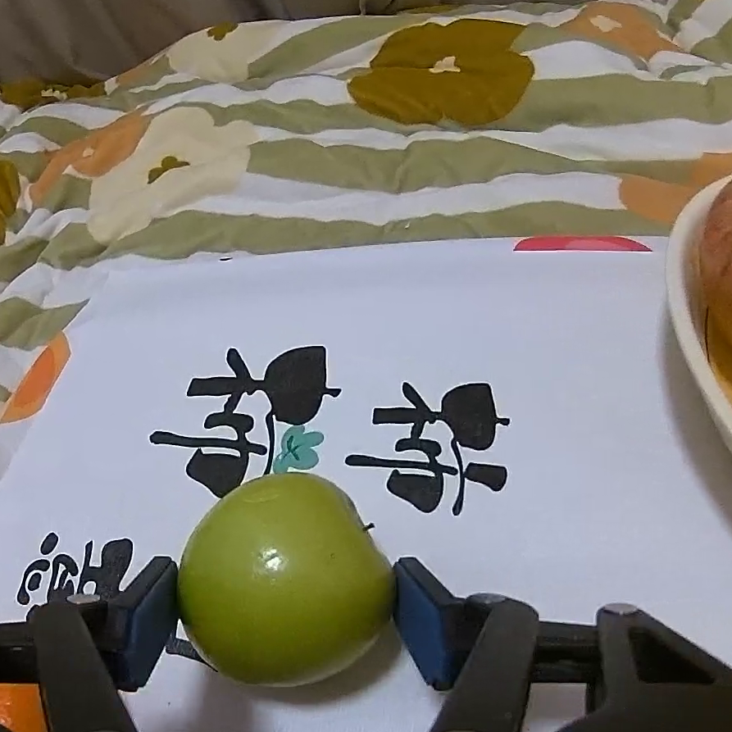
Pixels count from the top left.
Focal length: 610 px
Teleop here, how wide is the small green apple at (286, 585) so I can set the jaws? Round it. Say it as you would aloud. Two inches
